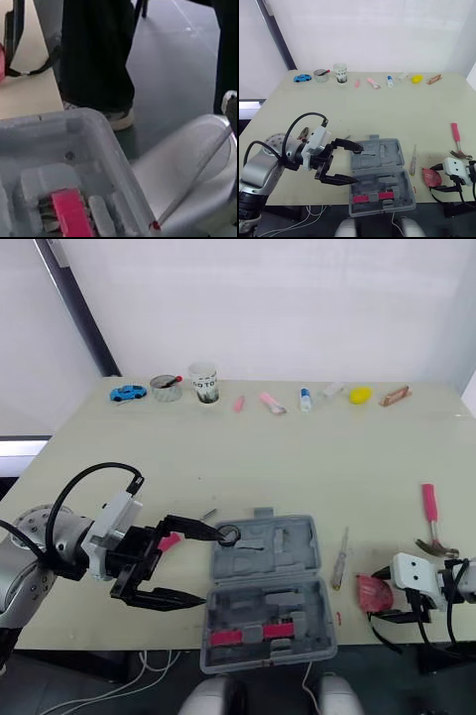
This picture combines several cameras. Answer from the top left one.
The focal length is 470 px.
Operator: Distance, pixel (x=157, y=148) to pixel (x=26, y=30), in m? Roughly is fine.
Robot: 0.18 meters
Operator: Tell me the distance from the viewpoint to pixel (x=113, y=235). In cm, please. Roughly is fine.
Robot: 27 centimeters
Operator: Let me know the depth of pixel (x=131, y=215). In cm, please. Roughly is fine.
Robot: 28 centimeters
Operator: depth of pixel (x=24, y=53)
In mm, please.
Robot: 400 millimeters
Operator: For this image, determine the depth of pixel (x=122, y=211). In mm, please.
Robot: 283 millimeters
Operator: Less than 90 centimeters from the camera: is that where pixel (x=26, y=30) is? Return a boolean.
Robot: True
